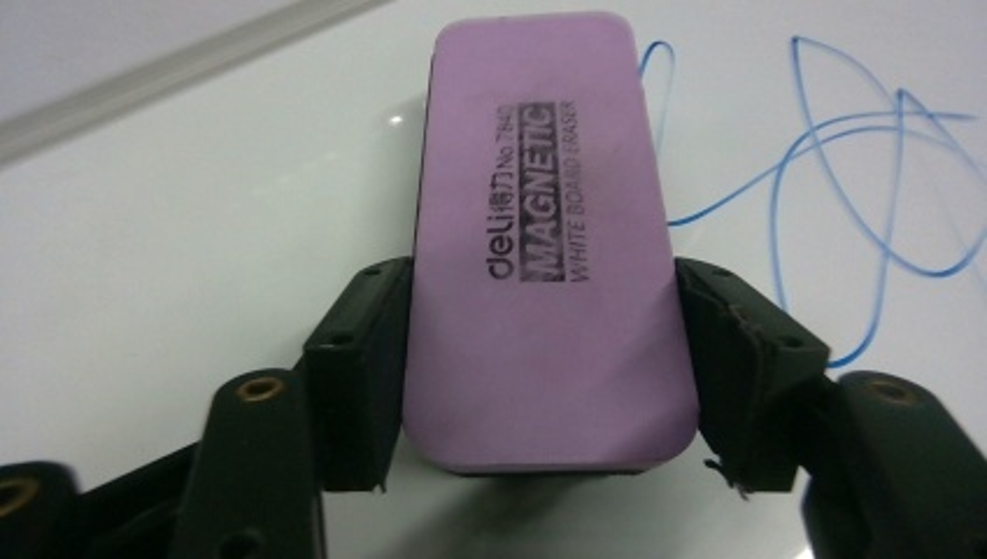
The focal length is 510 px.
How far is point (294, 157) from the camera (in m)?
0.153
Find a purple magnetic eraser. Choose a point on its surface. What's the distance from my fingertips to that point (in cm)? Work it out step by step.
Where the fingertips would meet: pixel (536, 313), depth ≈ 11.4 cm
Purple magnetic eraser: pixel (550, 390), depth ≈ 8.1 cm
Forward = object depth - fingertip depth = 8.1 - 11.4 = -3.3 cm
Right of the fingertips ≈ 0.0 cm
Down from the fingertips ≈ 1.0 cm
Distance = sqrt(forward^2 + right^2 + down^2) = sqrt((-3.3)^2 + 0.0^2 + 1.0^2) = 3.4 cm
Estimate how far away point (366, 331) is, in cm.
7.1
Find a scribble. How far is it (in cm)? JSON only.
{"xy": [906, 112], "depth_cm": 16.2}
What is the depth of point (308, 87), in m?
0.165
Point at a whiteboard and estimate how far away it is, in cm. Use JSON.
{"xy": [196, 220], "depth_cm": 14.3}
